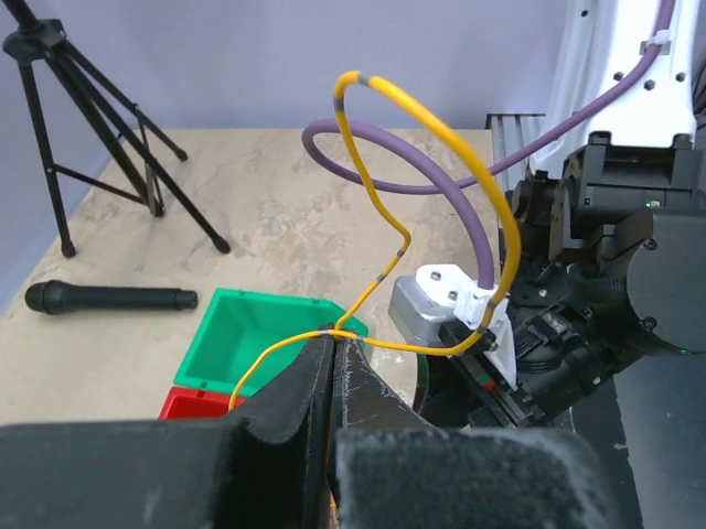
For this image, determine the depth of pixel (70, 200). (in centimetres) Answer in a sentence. Seen from the camera, pixel (70, 200) lies at a depth of 73.5 centimetres.
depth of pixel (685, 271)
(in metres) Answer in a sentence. Pixel (685, 271) lies at roughly 0.184 metres from the camera.
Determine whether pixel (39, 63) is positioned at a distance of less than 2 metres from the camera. Yep.
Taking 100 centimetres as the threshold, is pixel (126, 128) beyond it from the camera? Nope.
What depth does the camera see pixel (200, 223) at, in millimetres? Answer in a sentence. Seen from the camera, pixel (200, 223) lies at a depth of 601 millimetres.
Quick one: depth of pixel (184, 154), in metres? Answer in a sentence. From the viewpoint of this photo, pixel (184, 154) is 0.774 metres away.
